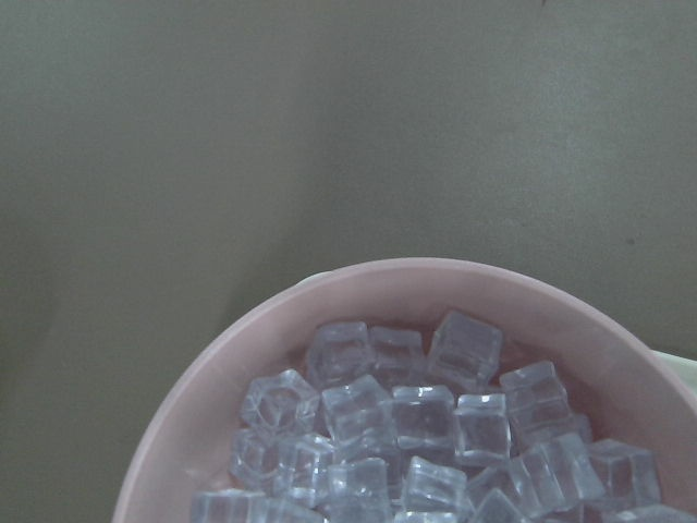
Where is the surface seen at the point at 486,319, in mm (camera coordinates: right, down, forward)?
(55, 24, 202)

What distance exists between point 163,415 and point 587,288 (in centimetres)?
21.4

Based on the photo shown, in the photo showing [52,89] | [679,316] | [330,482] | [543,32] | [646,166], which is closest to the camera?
[330,482]

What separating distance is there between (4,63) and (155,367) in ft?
0.786

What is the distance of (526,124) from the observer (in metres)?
0.290

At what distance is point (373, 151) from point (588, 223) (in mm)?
126

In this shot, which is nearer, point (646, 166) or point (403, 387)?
point (403, 387)

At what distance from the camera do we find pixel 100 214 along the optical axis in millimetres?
305

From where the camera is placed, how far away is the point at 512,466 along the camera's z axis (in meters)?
0.188

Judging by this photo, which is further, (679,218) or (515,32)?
(515,32)

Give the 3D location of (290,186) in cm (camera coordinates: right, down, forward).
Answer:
(-3.5, -4.3, 29.6)

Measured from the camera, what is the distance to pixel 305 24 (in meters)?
0.323

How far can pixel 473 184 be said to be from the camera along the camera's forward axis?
0.935ft

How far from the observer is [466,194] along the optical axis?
0.284 m

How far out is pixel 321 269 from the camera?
0.282 m

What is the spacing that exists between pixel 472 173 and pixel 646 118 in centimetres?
10.3

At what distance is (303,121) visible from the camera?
0.306 metres

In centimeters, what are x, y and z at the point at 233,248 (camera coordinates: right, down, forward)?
(-6.7, -0.6, 29.0)

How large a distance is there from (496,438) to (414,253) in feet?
0.373

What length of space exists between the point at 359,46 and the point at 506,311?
8.06 inches

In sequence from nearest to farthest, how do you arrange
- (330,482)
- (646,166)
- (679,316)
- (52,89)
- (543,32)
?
(330,482)
(679,316)
(646,166)
(543,32)
(52,89)

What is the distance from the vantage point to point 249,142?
306mm

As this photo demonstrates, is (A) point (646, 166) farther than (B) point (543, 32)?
No
